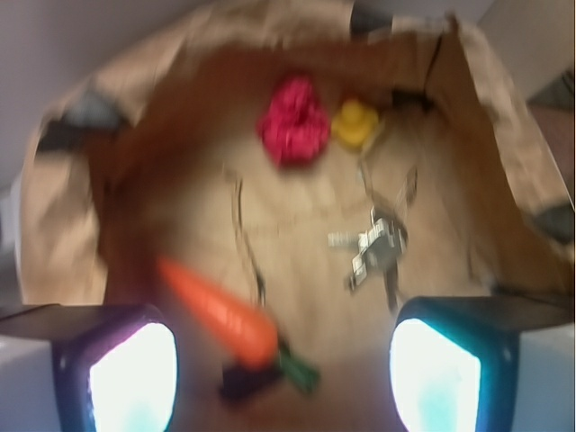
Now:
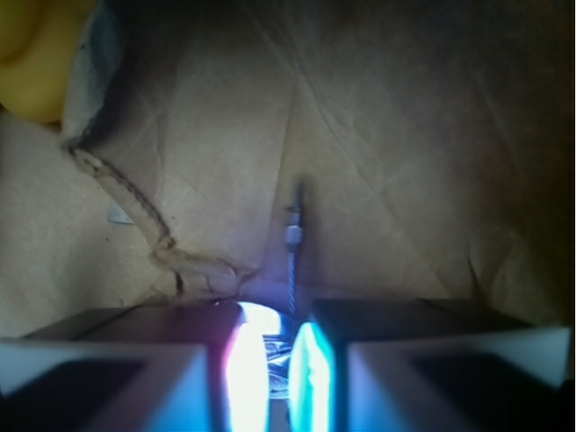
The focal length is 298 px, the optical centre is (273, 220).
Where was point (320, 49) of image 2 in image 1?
[432, 145]
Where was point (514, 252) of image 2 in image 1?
[483, 224]
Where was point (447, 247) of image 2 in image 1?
[461, 220]
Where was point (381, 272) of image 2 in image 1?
[434, 221]
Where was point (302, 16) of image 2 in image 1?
[429, 135]
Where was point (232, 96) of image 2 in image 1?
[400, 153]
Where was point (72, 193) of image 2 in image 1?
[347, 168]
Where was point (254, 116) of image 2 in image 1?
[405, 160]
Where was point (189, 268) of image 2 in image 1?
[374, 199]
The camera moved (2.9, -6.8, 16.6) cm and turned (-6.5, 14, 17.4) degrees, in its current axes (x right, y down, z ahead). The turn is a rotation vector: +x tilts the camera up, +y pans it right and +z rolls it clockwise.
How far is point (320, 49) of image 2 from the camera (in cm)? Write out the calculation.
In image 1: (432, 145)
Lens distortion: small
With the camera's turn undone = (432, 145) rotated by (6.5, -14, -17.4) degrees = (321, 84)
Parallax in y = 84 − 49 = 35 px
Pixels from centre = 84 − 220 = -136 px
Depth = (focal length × move down − pixels from centre × move ahead) / parallax = (298 × (-6.8) − (-136) × 16.6) / 35 = (-2026.4 − (-2257.6)) / 35 = 231.2 / 35 = 6.6 cm
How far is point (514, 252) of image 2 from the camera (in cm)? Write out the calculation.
In image 1: (483, 224)
Lens distortion: too large to triangulate
Depth by eye ≈ 7.1 cm
